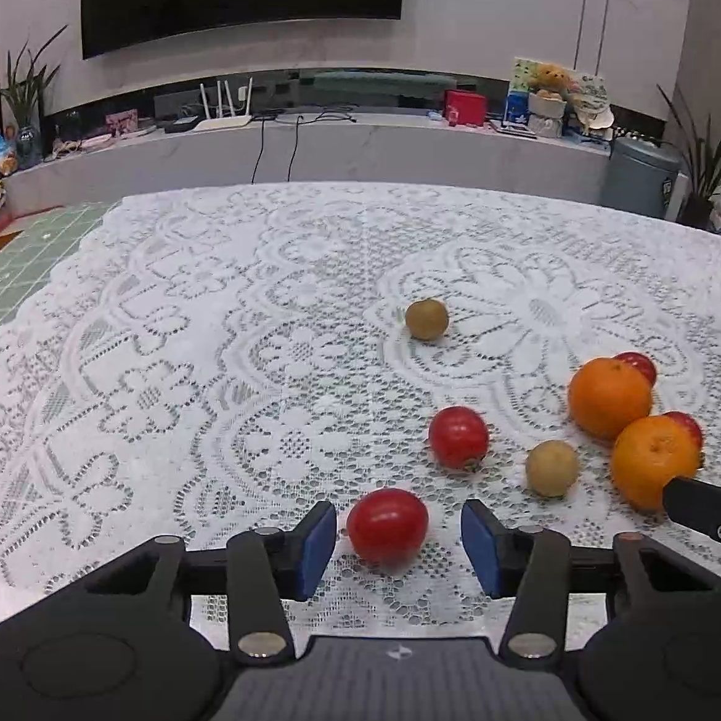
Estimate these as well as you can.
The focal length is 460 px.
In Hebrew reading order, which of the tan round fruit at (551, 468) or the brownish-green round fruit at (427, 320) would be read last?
the brownish-green round fruit
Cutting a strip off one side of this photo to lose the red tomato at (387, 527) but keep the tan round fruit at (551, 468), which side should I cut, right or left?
left
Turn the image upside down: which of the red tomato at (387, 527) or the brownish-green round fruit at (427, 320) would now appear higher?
the red tomato
